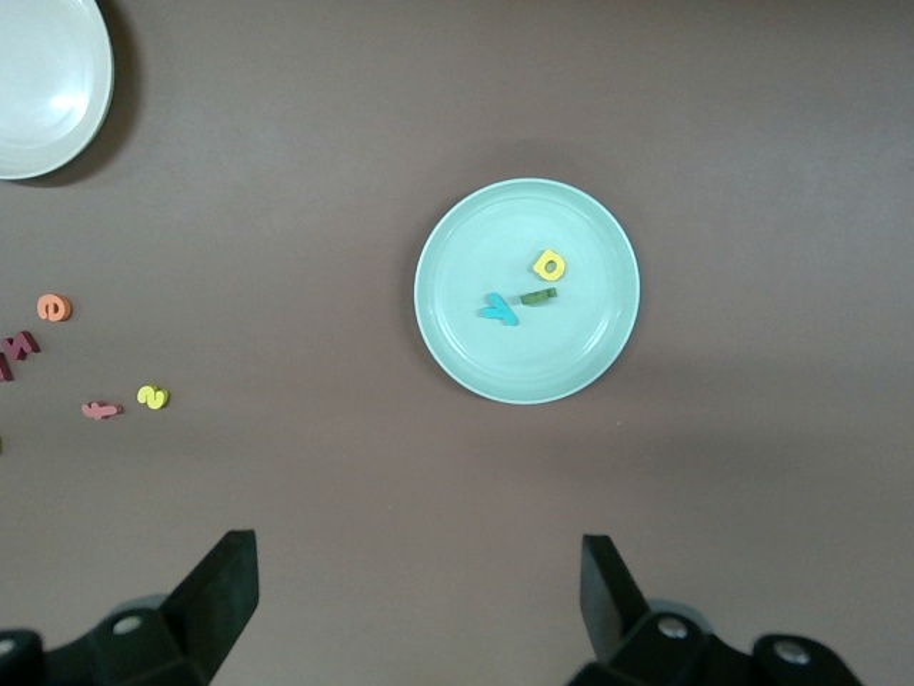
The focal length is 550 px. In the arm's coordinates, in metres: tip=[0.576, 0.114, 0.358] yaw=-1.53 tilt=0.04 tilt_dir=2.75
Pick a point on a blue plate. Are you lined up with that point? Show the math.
Blue plate: pixel (487, 243)
Where the gripper would land: (452, 351)
Gap right in the image: about 0.033 m
Gap up in the image: about 0.096 m
Image right, in the arm's axes = (cos(yaw), sin(yaw)) = (cos(-1.53), sin(-1.53)) = (0.041, -0.999)
Image up, in the arm's axes = (-sin(yaw), cos(yaw)) = (0.999, 0.041)
Move = gap right * image right + gap up * image up = 0.033 * (0.041, -0.999) + 0.096 * (0.999, 0.041) = (0.097, -0.029) m
New position = tip + move = (0.576, 0.114) + (0.097, -0.029) = (0.673, 0.085) m
Distance to move = sqrt(0.097^2 + (-0.029)^2) = 0.101 m
Lined up (within 0.02 m)? 0.101 >= 0.02, so no
